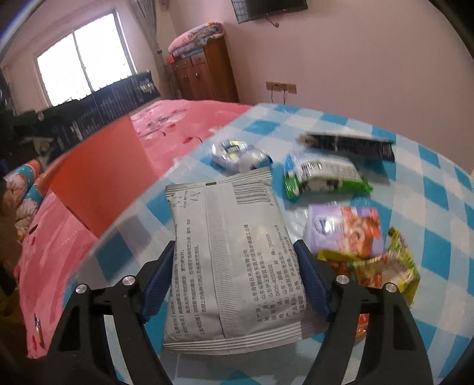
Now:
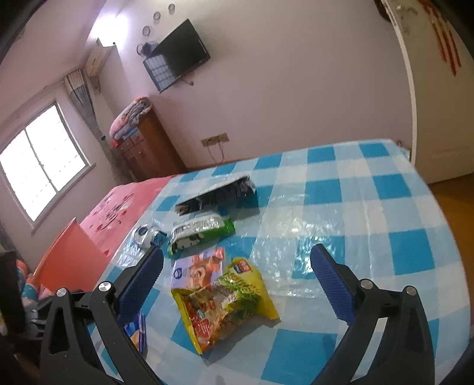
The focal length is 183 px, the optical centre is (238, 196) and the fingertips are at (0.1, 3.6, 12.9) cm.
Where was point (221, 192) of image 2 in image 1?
[363, 144]
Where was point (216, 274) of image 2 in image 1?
[377, 242]
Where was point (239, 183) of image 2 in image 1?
[384, 144]
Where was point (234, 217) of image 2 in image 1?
[366, 177]
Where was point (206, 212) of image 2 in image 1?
[342, 157]
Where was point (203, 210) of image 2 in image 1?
[339, 153]
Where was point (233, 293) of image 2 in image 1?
[407, 270]
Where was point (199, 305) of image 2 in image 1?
[359, 279]
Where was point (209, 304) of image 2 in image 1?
[375, 279]
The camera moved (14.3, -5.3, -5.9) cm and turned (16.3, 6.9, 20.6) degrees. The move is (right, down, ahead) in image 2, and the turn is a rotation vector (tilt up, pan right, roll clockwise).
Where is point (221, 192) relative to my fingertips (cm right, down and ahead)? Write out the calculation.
Same point in image 1: (363, 144)
Lens distortion: too large to triangulate
Depth by eye ≈ 28.3 cm
Right of the camera = (x − centre x) × depth / focal length = (221 − 238) × 28.3 / 183 = -2.6 cm
Down from the camera = (y − centre y) × depth / focal length = (192 − 196) × 28.3 / 183 = -0.6 cm
Offset = (right, down, depth) − fingertips = (-2.6, -0.6, 28.3) − (0.1, 3.6, 12.9) = (-2.7, -4.2, 15.4) cm
Would the fingertips close on that exact spot? no
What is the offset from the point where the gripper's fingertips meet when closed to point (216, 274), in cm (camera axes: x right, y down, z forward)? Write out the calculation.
Same point in image 1: (377, 242)
Lens distortion: too large to triangulate
Depth by eye ≈ 18.4 cm
Right of the camera ≈ -2.4 cm
Down from the camera ≈ 8.5 cm
Offset = (right, down, depth) − fingertips = (-2.4, 8.5, 18.4) − (0.1, 3.6, 12.9) = (-2.5, 4.9, 5.5) cm
Would the fingertips close on that exact spot? no
